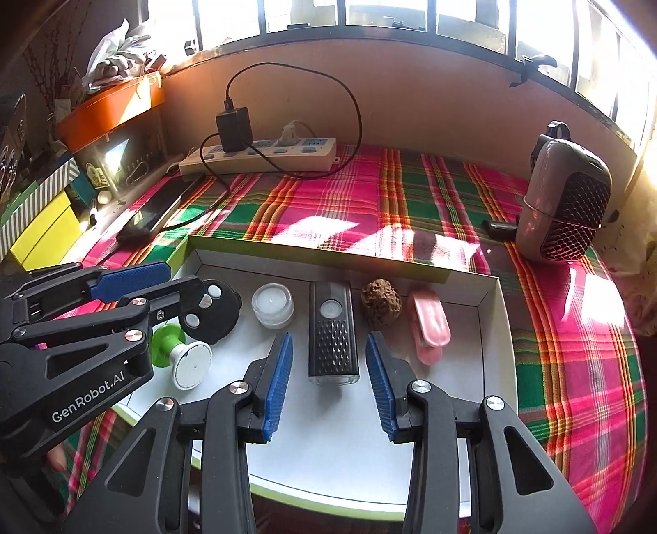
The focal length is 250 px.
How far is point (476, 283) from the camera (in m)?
0.15
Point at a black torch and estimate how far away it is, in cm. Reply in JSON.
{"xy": [331, 333], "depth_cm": 13.9}
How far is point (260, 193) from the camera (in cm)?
28.5
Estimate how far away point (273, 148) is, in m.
0.33
